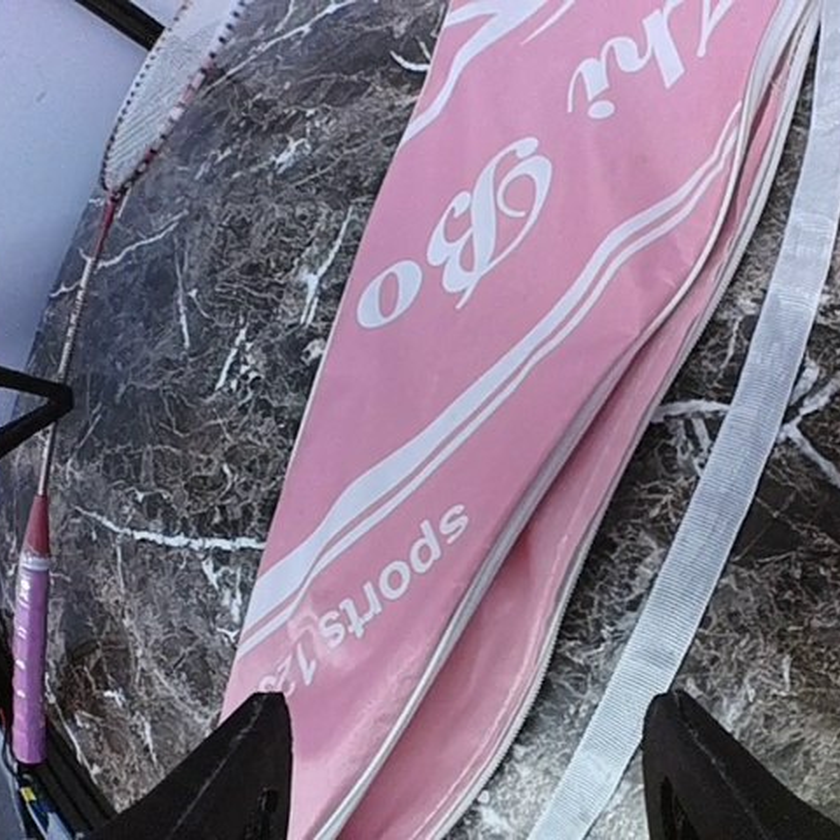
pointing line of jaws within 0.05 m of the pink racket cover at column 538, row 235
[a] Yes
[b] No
[b]
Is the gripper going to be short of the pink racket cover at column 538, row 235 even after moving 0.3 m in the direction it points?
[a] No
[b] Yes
[a]
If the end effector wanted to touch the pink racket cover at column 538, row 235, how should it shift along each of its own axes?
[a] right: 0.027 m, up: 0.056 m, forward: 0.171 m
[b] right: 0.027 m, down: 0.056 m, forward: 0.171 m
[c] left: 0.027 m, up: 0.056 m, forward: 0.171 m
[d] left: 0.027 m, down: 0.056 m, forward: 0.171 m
[a]
